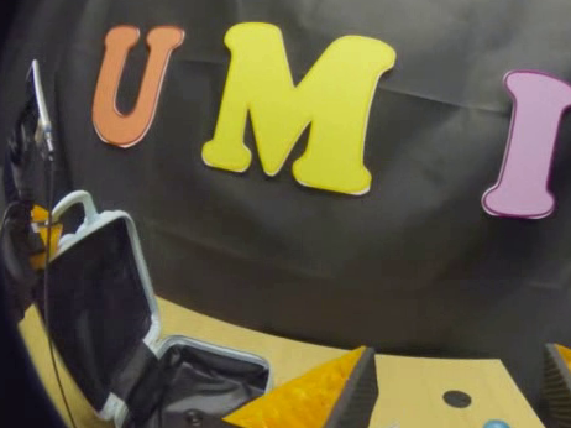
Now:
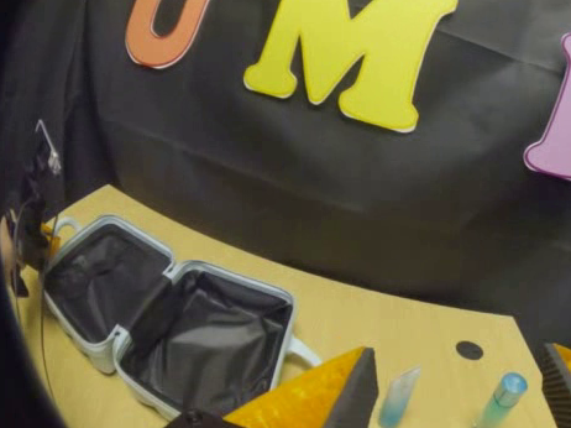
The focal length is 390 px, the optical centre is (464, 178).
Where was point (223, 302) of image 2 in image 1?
[207, 372]
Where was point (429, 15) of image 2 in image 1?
[369, 74]
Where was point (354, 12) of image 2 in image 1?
[296, 80]
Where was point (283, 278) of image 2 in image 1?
[262, 346]
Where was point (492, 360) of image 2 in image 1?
[480, 406]
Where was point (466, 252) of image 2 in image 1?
[442, 303]
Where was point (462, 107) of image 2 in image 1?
[414, 161]
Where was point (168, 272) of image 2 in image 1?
[152, 346]
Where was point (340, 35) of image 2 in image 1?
[286, 104]
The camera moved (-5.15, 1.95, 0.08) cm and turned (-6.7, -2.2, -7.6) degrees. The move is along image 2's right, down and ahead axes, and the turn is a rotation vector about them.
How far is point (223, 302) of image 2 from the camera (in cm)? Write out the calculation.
Same point in image 1: (207, 372)
Lens distortion: too large to triangulate
Depth by eye ≈ 51.3 cm
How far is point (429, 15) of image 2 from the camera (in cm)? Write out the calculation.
Same point in image 1: (369, 74)
Lens distortion: too large to triangulate
Depth by eye ≈ 65.9 cm
